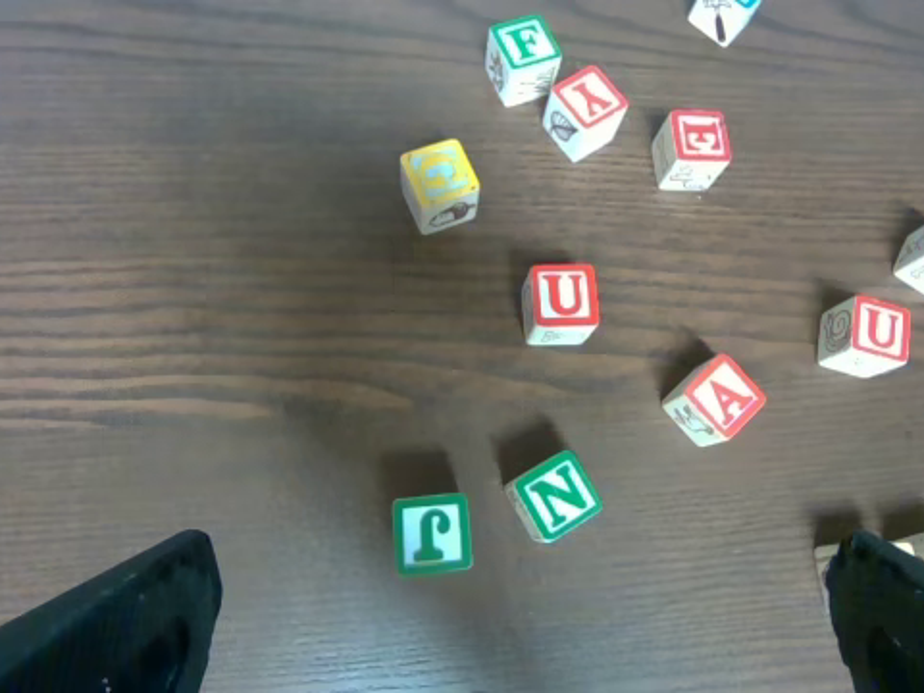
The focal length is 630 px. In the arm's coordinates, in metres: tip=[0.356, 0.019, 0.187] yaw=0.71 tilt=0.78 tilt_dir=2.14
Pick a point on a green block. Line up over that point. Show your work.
Green block: pixel (430, 516)
Going straight down, the gripper lands at: (454, 558)
Gap right in the picture ≈ -0.010 m
Gap up in the picture ≈ 0.016 m
Picture right, in the arm's axes = (cos(yaw), sin(yaw)) = (cos(0.71), sin(0.71)) = (0.758, 0.652)
Picture up, in the arm's axes = (-sin(yaw), cos(yaw)) = (-0.652, 0.758)
Move = gap right × picture right + gap up × picture up = -0.010 × (0.758, 0.652) + 0.016 × (-0.652, 0.758) = (-0.018, 0.006) m
Goal = tip + move = (0.356, 0.019) + (-0.018, 0.006) = (0.338, 0.025) m
Length of the move = √((-0.018)² + 0.006²) = 0.019 m
Lined up before moving (within 0.02 m)? 0.019 < 0.02, so yes
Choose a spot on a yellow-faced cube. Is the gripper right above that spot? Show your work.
Yellow-faced cube: pixel (439, 174)
Going straight down, the gripper lands at: (454, 558)
Gap right in the picture ≈ -0.014 m
Gap up in the picture ≈ 0.172 m
Picture right, in the arm's axes = (cos(yaw), sin(yaw)) = (cos(0.71), sin(0.71)) = (0.758, 0.652)
Picture up, in the arm's axes = (-sin(yaw), cos(yaw)) = (-0.652, 0.758)
Move = gap right × picture right + gap up × picture up = -0.014 × (0.758, 0.652) + 0.172 × (-0.652, 0.758) = (-0.123, 0.121) m
Goal = tip + move = (0.356, 0.019) + (-0.123, 0.121) = (0.233, 0.140) m
Length of the move = √((-0.123)² + 0.121²) = 0.173 m
Lined up (within 0.02 m)? 0.173 ≥ 0.02, so no
